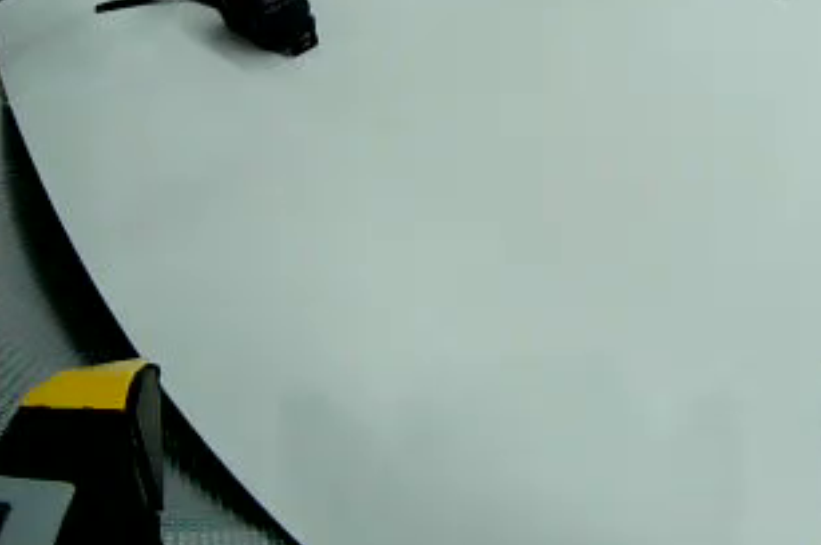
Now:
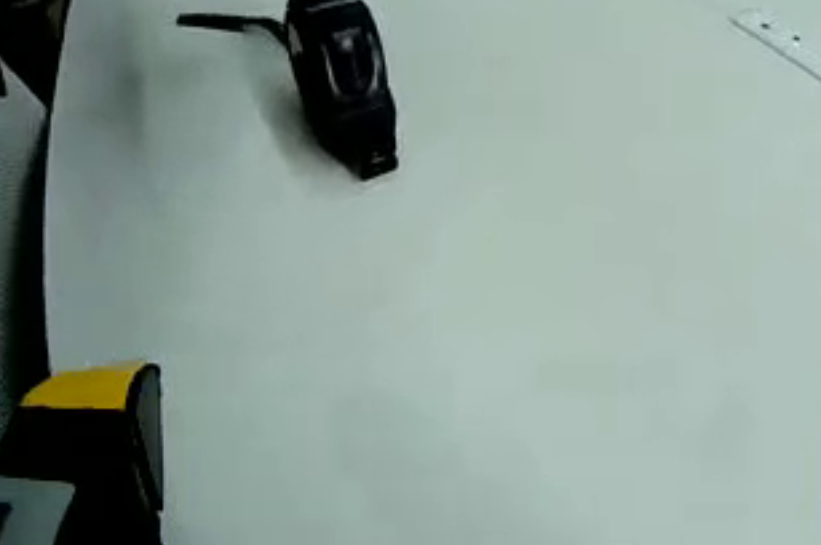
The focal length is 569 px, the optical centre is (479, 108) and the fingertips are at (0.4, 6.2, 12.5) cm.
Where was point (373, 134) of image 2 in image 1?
[296, 21]
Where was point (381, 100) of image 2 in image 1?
out of view
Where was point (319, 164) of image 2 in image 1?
[254, 58]
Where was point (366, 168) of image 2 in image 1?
[296, 47]
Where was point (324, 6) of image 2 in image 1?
out of view
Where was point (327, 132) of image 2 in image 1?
[257, 33]
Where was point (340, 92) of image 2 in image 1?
out of view
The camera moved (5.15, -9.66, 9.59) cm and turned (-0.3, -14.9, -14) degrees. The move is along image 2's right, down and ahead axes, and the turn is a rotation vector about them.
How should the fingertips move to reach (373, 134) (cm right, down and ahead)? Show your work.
Match in image 1: (296, 21)
Lens distortion: small
Without the rotation = (296, 21) rotated by (0.3, 14.9, 14) degrees = (474, -1)
Disparity in y = -1 - 134 = -135 px
Pixels from centre = -1 - 108 = -109 px
Depth = (focal length * move down - pixels from centre * move ahead) / disparity = (569 * (-9.66) - (-109) * 9.59) / (-135) = (-5496.54 - (-1045.31)) / (-135) = -4451.23 / (-135) = 33.0 cm
Right of the camera = (x - centre x) * depth / focal length = (373 - 479) * 33.0 / 569 = -6.1 cm
Down from the camera = (y - centre y) * depth / focal length = (134 - 108) * 33.0 / 569 = 1.5 cm
Offset = (right, down, depth) - fingertips = (-6.1, 1.5, 33.0) - (0.4, 6.2, 12.5) = (-6.5, -4.7, 20.5) cm
Between the fingers? no
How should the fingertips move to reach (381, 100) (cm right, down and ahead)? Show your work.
Match in image 1: out of view, so can't triangulate
Depth by eye ~ 32.2 cm
Right of the camera = (x - centre x) * depth / focal length = (381 - 479) * 32.2 / 569 = -5.5 cm
Down from the camera = (y - centre y) * depth / focal length = (100 - 108) * 32.2 / 569 = -0.5 cm
Offset = (right, down, depth) - fingertips = (-5.5, -0.5, 32.2) - (0.4, 6.2, 12.5) = (-5.9, -6.7, 19.7) cm
Between the fingers? no
